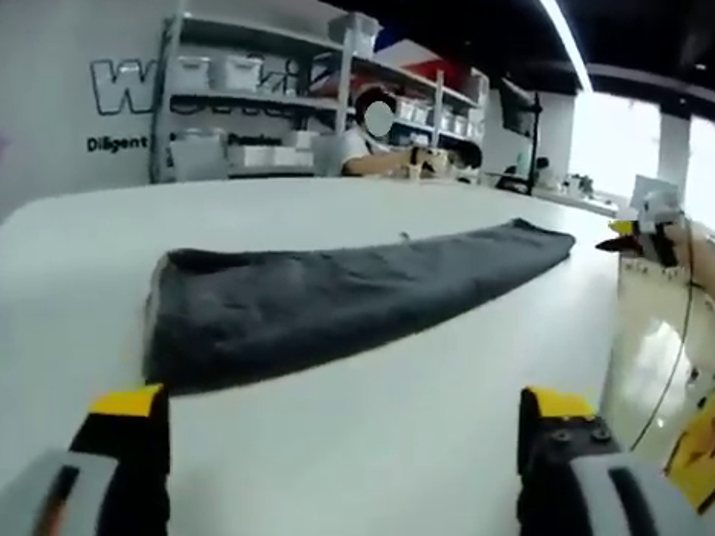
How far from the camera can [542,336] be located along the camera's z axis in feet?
0.869

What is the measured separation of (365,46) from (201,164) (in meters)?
2.147

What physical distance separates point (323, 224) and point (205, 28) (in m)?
2.290

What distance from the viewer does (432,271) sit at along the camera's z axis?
0.365 metres

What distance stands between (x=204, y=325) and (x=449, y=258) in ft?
1.010

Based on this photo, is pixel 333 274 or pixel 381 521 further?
pixel 333 274

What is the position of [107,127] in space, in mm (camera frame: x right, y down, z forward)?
(-1920, -1025, 1738)

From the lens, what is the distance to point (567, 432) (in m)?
0.071

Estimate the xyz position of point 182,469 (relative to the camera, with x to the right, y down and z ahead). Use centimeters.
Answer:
(-8.5, 10.0, 11.8)

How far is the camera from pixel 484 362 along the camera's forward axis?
22.9cm

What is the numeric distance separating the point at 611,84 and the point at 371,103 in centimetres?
531.1

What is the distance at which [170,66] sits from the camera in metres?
1.499

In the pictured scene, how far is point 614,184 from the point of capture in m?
4.294

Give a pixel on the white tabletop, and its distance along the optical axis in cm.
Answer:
[334, 475], 13.3 cm

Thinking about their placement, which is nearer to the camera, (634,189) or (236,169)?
(236,169)

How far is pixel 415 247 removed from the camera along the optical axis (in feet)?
1.430

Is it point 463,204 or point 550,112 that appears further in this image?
point 550,112

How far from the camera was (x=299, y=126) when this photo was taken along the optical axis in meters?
3.052

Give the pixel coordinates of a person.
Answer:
(375,146)
